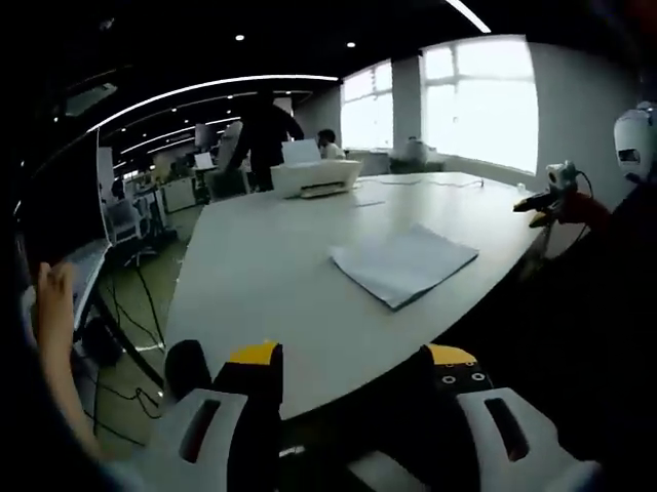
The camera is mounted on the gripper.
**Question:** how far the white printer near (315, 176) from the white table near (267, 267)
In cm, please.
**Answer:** About 67.8 centimeters.

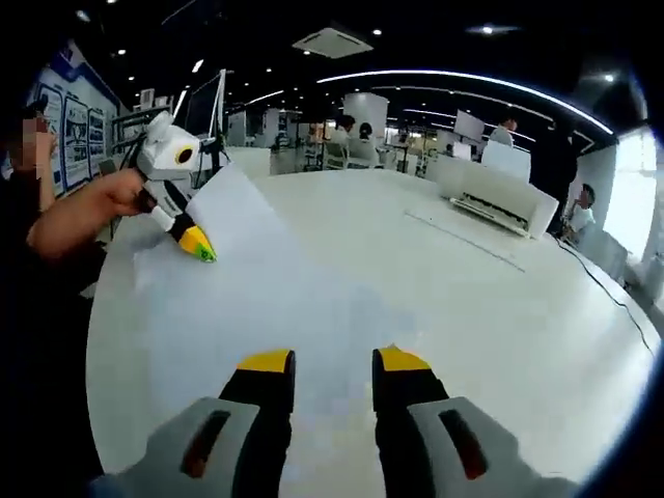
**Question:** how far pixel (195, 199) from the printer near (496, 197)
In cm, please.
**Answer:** About 75.3 centimeters.

